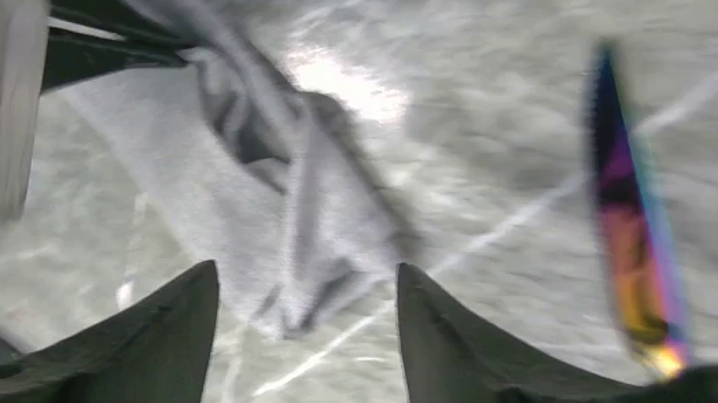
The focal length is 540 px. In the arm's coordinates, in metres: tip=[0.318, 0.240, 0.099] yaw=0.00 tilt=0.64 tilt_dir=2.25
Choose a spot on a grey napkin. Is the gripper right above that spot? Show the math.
Grey napkin: at (232, 151)
Spot straight below the gripper: (400, 184)
Gap right in the image ≈ -0.076 m
Gap up in the image ≈ 0.007 m
Image right, in the arm's axes = (cos(yaw), sin(yaw)) = (cos(0.00), sin(0.00)) = (1.000, 0.000)
Image up, in the arm's axes = (-sin(yaw), cos(yaw)) = (0.000, 1.000)
Move = gap right × image right + gap up × image up = -0.076 × (1.000, 0.000) + 0.007 × (0.000, 1.000) = (-0.076, 0.007) m
New position = tip + move = (0.318, 0.240) + (-0.076, 0.007) = (0.242, 0.247) m
Length of the move = √((-0.076)² + 0.007²) = 0.076 m
Lined up (within 0.02 m)? 0.076 ≥ 0.02, so no
